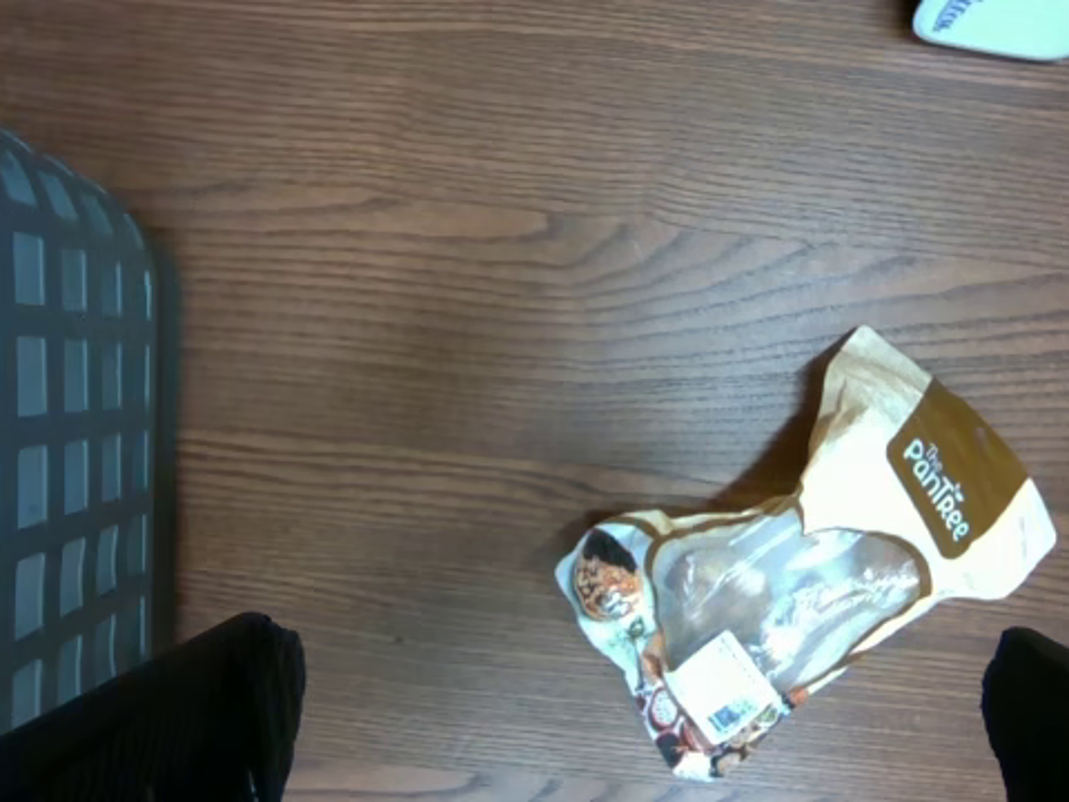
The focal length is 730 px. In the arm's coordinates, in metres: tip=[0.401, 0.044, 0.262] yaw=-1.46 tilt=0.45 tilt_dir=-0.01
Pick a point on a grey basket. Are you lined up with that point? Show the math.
Grey basket: pixel (47, 604)
Spot straight below the gripper: (605, 464)
Offset right in the image ≈ -0.189 m
Offset up in the image ≈ -0.037 m
Image right, in the arm's axes = (cos(yaw), sin(yaw)) = (cos(-1.46), sin(-1.46)) = (0.111, -0.994)
Image up, in the arm's axes = (-sin(yaw), cos(yaw)) = (0.994, 0.111)
Move = offset right × image right + offset up × image up = -0.189 × (0.111, -0.994) + (-0.037) × (0.994, 0.111) = (-0.058, 0.184) m
Target = tip + move = (0.401, 0.044) + (-0.058, 0.184) = (0.343, 0.228) m
Distance to move = √((-0.058)² + 0.184²) = 0.193 m
Lined up (within 0.02 m)? 0.193 ≥ 0.02, so no
